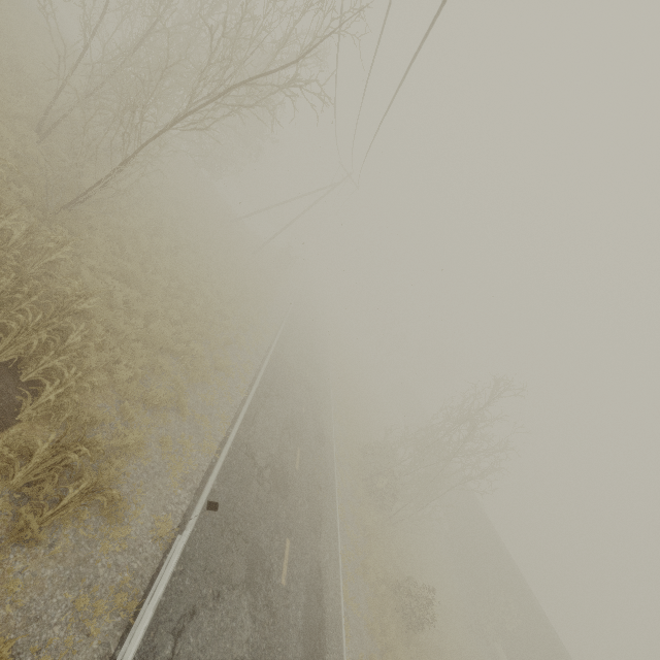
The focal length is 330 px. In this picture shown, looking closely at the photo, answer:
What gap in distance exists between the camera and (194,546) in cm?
803

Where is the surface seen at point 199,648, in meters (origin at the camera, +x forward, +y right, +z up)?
(6.72, -2.66, -6.48)

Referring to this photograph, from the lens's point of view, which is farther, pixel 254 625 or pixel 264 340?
pixel 264 340

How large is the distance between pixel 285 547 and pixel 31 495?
7.60 metres

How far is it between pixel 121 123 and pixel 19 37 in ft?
39.3

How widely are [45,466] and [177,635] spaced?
4.23 meters

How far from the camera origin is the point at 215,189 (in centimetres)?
3331

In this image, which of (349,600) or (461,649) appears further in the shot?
(461,649)

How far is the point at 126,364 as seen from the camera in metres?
9.70

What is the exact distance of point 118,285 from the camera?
434 inches

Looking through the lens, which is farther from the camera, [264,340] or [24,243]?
[264,340]

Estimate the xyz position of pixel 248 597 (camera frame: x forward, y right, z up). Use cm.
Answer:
(845, -210, -685)

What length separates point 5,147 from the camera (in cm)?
1045

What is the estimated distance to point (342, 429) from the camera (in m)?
26.0

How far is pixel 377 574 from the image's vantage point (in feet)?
51.5

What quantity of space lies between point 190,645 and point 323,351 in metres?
29.3

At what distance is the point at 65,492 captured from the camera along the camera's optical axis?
641 centimetres

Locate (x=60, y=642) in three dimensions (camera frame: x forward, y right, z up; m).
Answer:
(5.16, -4.21, -4.89)

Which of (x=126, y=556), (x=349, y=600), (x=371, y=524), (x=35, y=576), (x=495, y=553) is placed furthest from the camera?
(x=495, y=553)

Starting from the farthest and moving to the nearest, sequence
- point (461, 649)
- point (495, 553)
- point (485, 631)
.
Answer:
point (495, 553)
point (485, 631)
point (461, 649)
